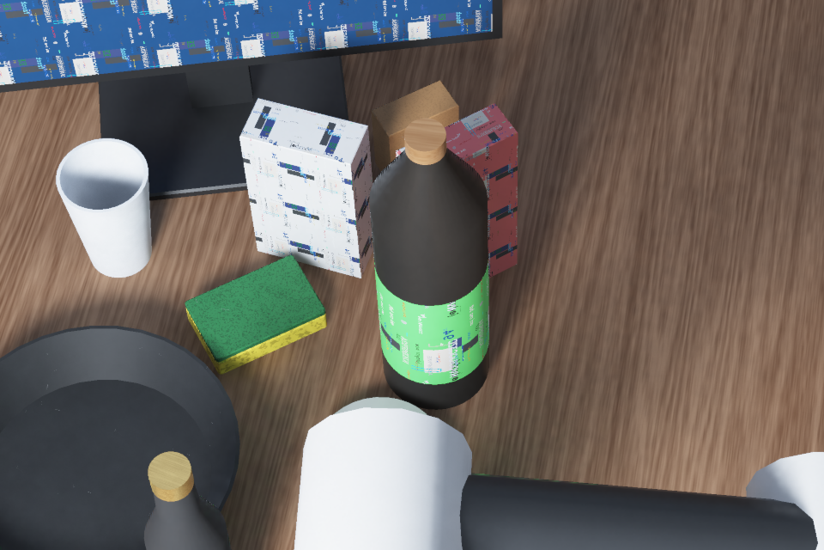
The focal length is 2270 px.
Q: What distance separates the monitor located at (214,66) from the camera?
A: Around 1.97 meters
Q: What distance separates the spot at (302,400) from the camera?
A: Around 1.87 meters
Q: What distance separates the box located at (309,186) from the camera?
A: Around 1.84 meters
